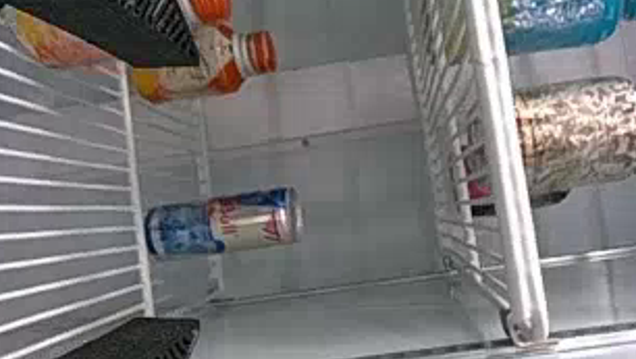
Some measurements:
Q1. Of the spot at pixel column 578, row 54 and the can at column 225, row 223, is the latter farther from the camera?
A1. No.

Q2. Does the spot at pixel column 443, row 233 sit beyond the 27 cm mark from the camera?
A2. Yes.

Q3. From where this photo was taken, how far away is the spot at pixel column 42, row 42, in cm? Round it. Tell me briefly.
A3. Estimated at 30 cm.

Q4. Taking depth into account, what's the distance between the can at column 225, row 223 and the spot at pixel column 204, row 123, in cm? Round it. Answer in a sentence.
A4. It's about 22 cm.

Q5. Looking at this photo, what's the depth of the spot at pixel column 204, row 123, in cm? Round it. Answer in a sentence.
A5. I'd estimate 58 cm.

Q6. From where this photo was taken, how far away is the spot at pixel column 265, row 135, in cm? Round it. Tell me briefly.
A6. Estimated at 57 cm.

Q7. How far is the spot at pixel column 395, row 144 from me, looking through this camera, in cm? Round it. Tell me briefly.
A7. 54 cm from the camera.

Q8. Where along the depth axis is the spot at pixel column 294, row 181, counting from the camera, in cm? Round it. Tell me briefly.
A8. 56 cm from the camera.

